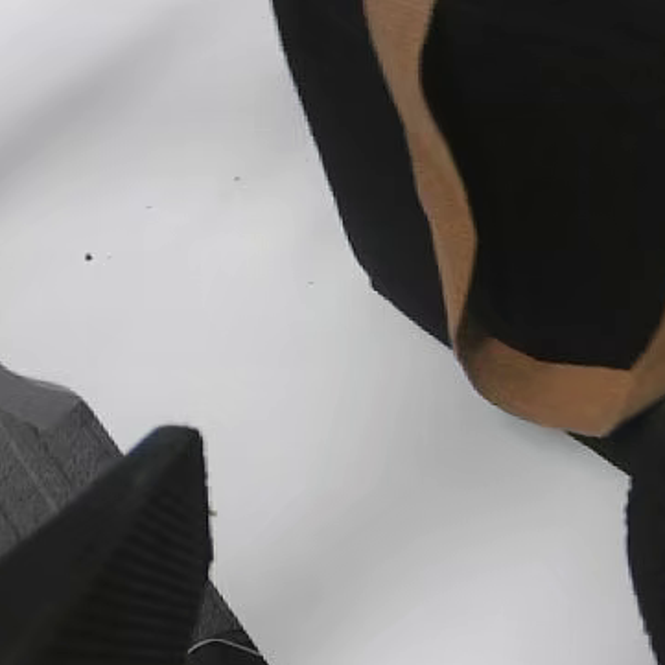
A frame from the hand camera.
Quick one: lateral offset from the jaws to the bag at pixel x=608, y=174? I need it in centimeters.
Right by 6.2 centimeters.
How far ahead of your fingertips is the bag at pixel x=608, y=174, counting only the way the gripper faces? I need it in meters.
0.172 meters.
